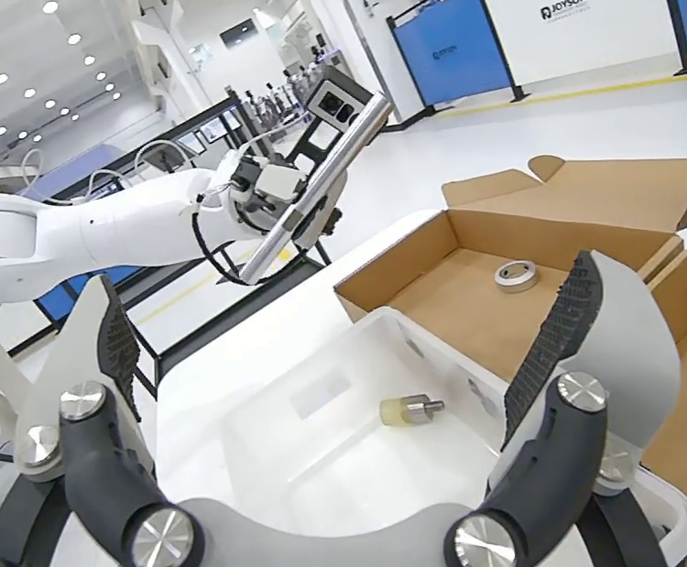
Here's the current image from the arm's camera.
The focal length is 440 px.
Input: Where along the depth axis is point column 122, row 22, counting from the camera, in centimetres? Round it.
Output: Roughly 544 centimetres.
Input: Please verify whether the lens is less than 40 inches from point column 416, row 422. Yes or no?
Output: Yes.
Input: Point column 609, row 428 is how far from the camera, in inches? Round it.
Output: Roughly 3 inches.
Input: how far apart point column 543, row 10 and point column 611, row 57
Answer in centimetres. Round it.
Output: Roughly 58 centimetres.
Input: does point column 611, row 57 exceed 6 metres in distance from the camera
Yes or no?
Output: No.
